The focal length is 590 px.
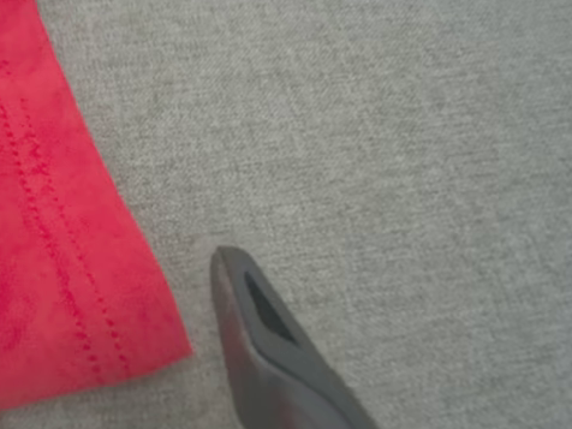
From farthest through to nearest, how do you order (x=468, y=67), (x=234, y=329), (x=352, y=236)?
(x=468, y=67)
(x=352, y=236)
(x=234, y=329)

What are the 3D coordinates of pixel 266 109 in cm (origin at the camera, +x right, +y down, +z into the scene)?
(-0.4, -2.3, 13.1)

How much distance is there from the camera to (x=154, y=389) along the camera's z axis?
0.102 metres

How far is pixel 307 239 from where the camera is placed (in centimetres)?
11.9

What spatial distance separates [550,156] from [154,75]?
8.3 cm

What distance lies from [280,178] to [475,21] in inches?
2.54

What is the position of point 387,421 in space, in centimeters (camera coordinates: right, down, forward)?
(1.6, 3.4, 10.7)

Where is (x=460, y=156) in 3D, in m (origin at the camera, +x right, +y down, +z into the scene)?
(0.034, -0.012, 0.132)

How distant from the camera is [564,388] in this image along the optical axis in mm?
114

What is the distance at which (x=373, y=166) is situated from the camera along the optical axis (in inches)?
5.04

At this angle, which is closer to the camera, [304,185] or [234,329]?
[234,329]

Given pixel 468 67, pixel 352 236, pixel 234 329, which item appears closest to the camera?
pixel 234 329

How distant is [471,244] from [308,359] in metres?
0.051

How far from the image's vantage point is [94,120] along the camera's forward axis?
123 millimetres

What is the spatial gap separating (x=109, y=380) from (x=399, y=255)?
2.29 inches

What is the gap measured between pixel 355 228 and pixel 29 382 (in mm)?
67

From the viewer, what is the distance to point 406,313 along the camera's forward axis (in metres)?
0.115

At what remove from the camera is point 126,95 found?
128 mm

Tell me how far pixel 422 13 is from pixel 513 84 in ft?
0.086

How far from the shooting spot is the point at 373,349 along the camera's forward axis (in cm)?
11.2

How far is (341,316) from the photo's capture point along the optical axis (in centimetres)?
11.3
